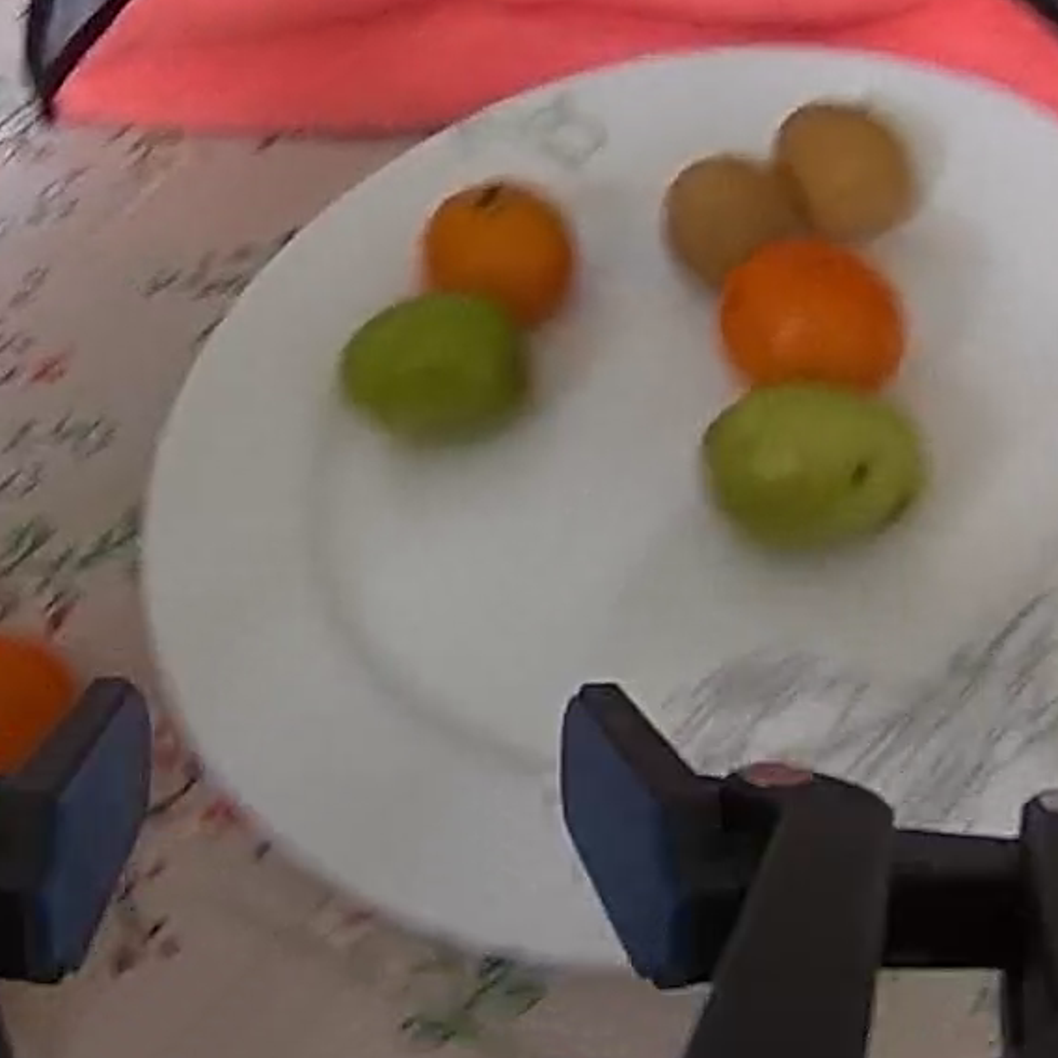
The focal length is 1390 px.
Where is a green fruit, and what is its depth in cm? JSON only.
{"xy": [803, 466], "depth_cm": 20.9}
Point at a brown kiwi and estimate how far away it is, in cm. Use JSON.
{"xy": [844, 155], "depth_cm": 25.3}
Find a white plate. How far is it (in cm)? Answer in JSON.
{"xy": [379, 626], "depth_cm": 24.4}
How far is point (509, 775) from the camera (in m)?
0.21
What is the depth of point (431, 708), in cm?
22.7
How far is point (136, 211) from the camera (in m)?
0.37
